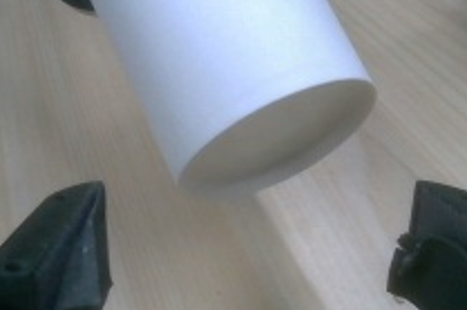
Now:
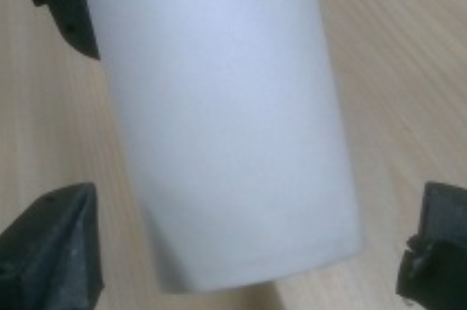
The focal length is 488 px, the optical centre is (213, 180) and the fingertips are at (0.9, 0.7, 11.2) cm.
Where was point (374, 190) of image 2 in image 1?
[345, 150]
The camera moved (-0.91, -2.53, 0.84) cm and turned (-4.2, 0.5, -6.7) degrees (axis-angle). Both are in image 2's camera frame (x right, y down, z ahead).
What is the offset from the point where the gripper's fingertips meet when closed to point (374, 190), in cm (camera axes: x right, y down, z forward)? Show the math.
Match in image 1: (345, 150)
Lens distortion: small
Corrected for the turn = (345, 150) rotated by (4.2, -0.5, 6.7) degrees = (346, 130)
Shift in y = 130 - 190 = -60 px
Pixels from centre = 130 - 180 = -50 px
Depth = (focal length · move down - pixels from centre · move ahead) / shift = (488 · (-2.53) - (-50) · 0.84) / (-60) = (-1234.64 - (-42)) / (-60) = -1192.64 / (-60) = 19.9 cm
Right of the camera = (x - centre x) · depth / focal length = (374 - 213) · 19.9 / 488 = 6.6 cm
Down from the camera = (y - centre y) · depth / focal length = (190 - 180) · 19.9 / 488 = 0.4 cm
Offset = (right, down, depth) - fingertips = (6.6, 0.4, 19.9) - (0.9, 0.7, 11.2) = (5.7, -0.3, 8.7) cm
Between the fingers? no
